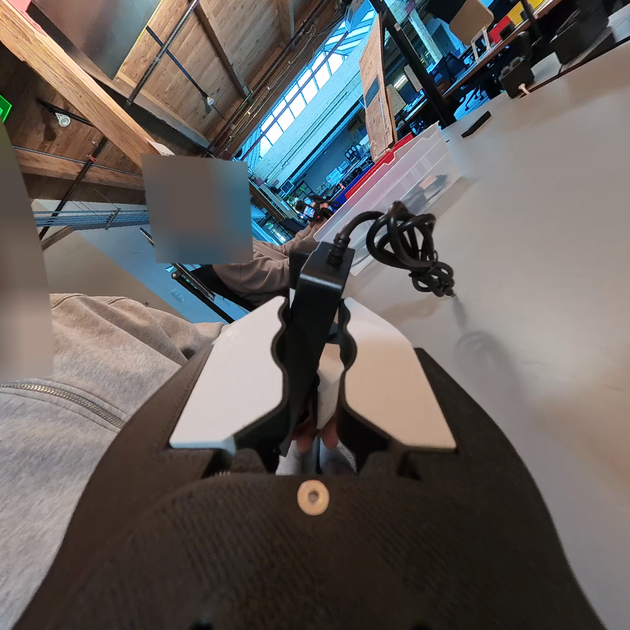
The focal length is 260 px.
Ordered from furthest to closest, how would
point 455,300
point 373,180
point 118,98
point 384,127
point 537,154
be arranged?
point 118,98, point 384,127, point 373,180, point 537,154, point 455,300

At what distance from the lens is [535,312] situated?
0.18 meters

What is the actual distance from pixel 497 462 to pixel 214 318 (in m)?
4.57

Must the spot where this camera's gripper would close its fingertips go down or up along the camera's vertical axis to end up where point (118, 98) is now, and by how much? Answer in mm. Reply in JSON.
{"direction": "up", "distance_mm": 2483}

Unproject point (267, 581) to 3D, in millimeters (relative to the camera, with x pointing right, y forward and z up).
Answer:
(-7, 41, -41)

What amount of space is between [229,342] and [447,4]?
309.8 centimetres

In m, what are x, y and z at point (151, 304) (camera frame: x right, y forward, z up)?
(-2.336, 3.782, 0.153)

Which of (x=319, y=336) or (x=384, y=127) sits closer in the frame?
(x=319, y=336)

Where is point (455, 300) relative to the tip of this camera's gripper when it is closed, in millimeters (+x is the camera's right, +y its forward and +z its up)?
(136, 109, 7)

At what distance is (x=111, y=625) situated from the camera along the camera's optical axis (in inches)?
1.44

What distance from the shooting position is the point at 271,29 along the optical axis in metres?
4.60

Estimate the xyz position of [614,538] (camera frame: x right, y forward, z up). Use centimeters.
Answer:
(10.8, 9.5, -8.1)

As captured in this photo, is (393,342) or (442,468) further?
(393,342)

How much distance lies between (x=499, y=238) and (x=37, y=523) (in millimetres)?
428

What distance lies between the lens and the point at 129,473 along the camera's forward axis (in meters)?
0.06

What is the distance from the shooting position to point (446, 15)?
2.01 meters

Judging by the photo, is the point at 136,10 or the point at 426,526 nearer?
the point at 426,526

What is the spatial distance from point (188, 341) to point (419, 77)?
5.778 ft

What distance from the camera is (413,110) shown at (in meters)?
3.57

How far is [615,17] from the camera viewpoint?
1.565 feet

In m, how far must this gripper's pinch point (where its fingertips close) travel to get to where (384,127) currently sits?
1.35

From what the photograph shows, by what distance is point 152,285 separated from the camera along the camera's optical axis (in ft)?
12.93

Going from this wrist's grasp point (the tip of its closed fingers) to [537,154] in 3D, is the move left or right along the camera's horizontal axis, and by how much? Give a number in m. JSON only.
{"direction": "right", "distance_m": 0.283}

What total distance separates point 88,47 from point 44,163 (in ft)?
6.57

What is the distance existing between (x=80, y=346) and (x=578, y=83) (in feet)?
2.46

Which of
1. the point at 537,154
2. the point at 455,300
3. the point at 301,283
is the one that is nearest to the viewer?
the point at 301,283

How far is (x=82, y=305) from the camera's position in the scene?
0.32m
